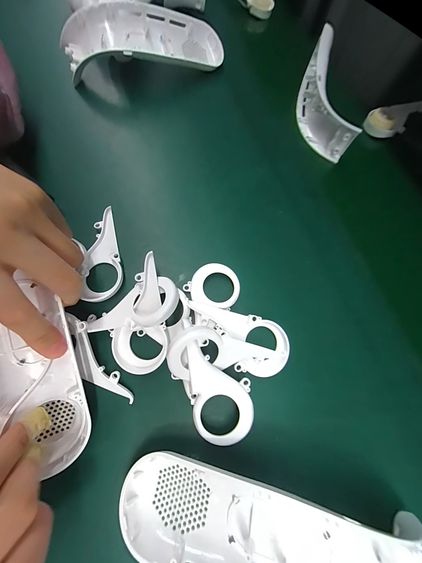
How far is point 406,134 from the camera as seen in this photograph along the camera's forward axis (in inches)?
11.14

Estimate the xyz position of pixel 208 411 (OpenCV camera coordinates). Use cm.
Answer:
(-0.2, 9.5, 15.1)

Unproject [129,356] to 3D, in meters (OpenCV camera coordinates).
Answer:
(-0.067, 0.061, 0.169)

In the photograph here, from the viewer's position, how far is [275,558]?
4.72 inches

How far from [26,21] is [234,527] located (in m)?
0.87

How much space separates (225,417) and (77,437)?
0.10m

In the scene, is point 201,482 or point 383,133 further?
point 383,133

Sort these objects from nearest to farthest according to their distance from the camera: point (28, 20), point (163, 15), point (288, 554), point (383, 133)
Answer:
point (288, 554) → point (163, 15) → point (383, 133) → point (28, 20)

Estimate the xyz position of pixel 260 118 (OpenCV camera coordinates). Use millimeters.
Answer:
(106, -344, 438)

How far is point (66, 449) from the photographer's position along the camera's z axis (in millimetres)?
141

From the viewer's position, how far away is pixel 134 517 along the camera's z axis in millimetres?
136

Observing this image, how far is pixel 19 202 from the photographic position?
0.12 m

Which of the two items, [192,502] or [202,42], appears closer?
[192,502]

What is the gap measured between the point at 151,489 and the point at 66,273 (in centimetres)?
15.9

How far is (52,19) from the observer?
1.381ft

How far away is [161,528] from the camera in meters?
0.13

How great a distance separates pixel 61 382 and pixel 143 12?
0.41 m

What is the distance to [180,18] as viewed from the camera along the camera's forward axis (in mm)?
259

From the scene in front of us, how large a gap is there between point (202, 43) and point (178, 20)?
4.1cm

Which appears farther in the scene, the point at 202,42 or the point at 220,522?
the point at 202,42

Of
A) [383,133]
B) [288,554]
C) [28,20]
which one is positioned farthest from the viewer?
[28,20]

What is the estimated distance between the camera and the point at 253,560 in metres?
0.12

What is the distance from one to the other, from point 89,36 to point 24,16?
414 mm
